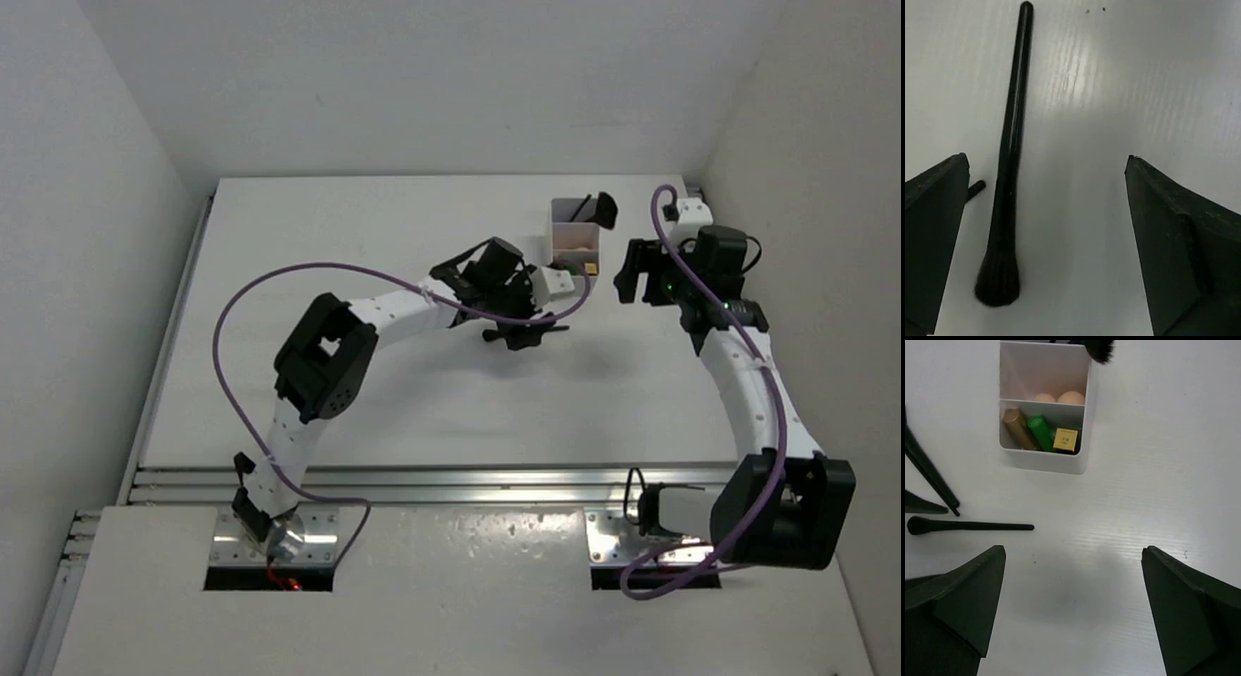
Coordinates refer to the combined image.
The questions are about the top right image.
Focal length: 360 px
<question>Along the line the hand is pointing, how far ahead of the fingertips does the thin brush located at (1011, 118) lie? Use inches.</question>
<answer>Around 1.9 inches forward.</answer>
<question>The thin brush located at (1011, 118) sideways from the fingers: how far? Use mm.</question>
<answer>Estimate: 22 millimeters left.</answer>
